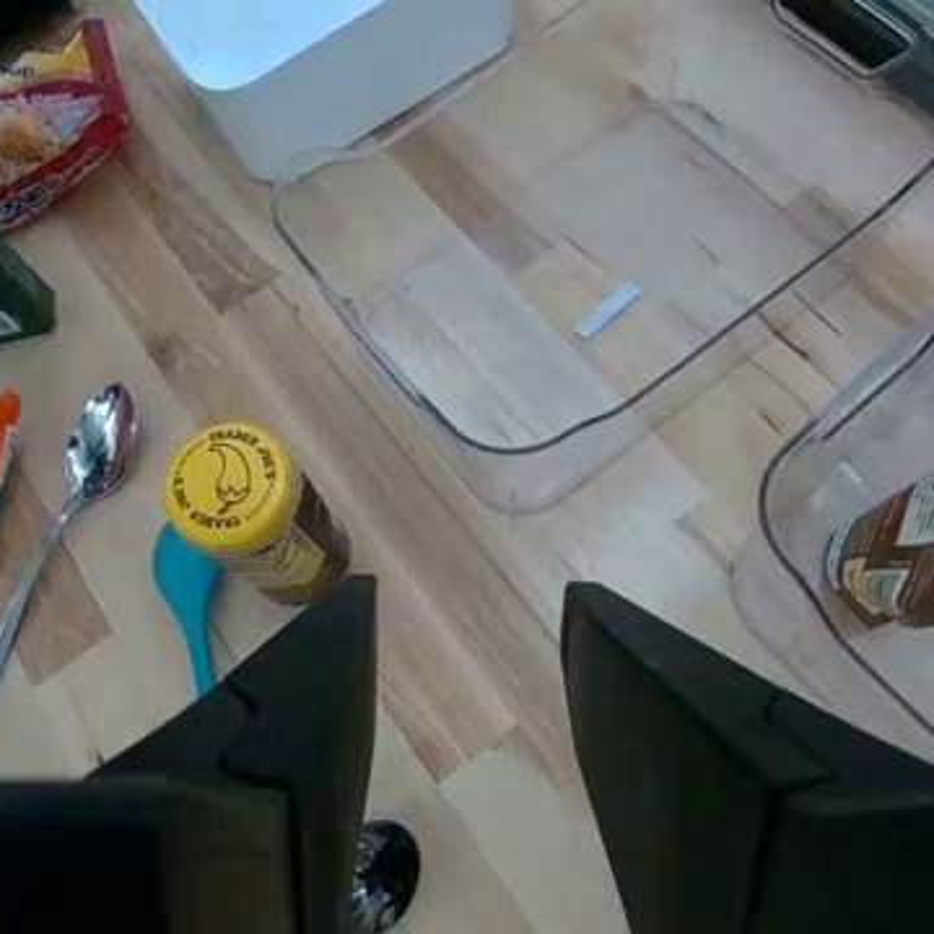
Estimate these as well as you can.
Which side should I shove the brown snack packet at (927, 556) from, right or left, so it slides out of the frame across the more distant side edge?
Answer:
right
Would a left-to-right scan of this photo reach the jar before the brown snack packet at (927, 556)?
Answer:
yes
